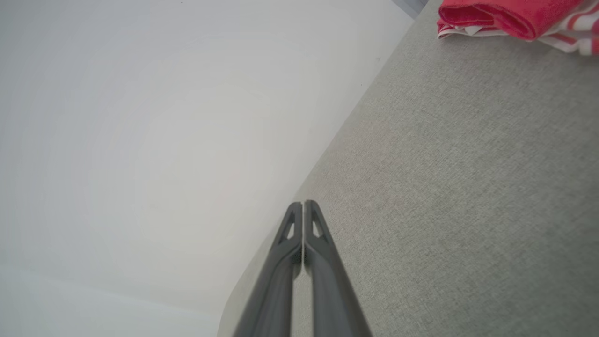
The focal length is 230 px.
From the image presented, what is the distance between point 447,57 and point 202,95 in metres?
0.503

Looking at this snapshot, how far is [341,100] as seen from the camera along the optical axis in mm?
600

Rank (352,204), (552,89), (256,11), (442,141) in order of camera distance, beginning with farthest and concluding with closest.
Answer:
(256,11) > (352,204) > (442,141) > (552,89)

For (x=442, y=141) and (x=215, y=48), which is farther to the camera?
(x=215, y=48)

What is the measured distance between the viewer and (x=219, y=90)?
556mm

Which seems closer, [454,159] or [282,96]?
[454,159]

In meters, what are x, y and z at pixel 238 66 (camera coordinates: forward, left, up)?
(0.537, 0.139, 0.235)

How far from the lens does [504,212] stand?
5.40 inches

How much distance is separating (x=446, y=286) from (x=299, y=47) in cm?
53.1

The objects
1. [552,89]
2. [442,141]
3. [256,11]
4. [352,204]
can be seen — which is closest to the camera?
[552,89]

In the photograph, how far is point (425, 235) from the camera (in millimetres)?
176

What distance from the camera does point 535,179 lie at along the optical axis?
0.424 feet

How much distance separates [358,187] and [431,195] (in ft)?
0.317

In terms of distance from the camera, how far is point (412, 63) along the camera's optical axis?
0.962ft

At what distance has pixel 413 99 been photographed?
0.836 feet

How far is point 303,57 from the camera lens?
0.545 metres

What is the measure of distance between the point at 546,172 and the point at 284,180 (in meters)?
0.608

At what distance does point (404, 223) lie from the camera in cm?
19.7

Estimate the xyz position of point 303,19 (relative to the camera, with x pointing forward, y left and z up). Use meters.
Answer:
(0.506, -0.009, 0.326)

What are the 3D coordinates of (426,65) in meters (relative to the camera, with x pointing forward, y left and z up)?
(0.265, -0.147, 0.119)

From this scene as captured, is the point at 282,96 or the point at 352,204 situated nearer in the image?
the point at 352,204

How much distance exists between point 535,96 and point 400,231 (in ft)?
0.437

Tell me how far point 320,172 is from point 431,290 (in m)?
0.264
